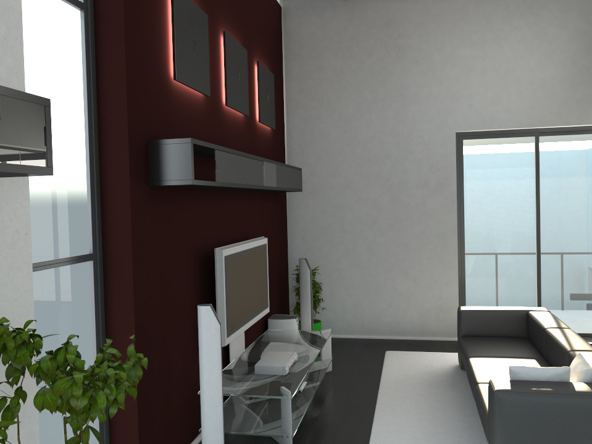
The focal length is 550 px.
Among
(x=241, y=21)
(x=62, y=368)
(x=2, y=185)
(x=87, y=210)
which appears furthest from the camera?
(x=241, y=21)

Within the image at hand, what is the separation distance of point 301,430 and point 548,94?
199 inches

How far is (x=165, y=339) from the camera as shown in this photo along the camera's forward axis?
12.4 feet

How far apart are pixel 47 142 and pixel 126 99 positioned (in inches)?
50.3

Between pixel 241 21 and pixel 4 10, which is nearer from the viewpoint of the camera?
pixel 4 10

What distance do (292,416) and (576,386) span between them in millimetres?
2098

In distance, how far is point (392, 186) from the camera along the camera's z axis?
23.6 ft

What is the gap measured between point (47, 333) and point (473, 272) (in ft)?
18.3

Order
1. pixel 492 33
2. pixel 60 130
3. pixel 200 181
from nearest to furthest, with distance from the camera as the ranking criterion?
pixel 60 130, pixel 200 181, pixel 492 33

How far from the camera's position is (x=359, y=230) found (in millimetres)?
7317

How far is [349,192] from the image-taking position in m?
7.33

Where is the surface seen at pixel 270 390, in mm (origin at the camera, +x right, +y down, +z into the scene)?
(-196, 1278, 4163)

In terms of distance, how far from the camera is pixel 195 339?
4325 mm

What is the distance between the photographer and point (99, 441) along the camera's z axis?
5.84 feet

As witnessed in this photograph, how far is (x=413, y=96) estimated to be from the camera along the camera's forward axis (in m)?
7.10

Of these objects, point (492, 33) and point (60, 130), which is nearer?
point (60, 130)

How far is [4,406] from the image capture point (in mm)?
1636

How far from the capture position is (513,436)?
11.0 feet

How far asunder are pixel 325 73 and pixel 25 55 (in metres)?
5.01

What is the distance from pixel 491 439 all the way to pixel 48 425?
260cm

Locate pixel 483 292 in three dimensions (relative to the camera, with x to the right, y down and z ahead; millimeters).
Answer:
(2434, 915, 7118)

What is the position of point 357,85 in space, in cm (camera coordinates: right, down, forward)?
(82, -181, 724)

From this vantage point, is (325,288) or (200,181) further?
(325,288)
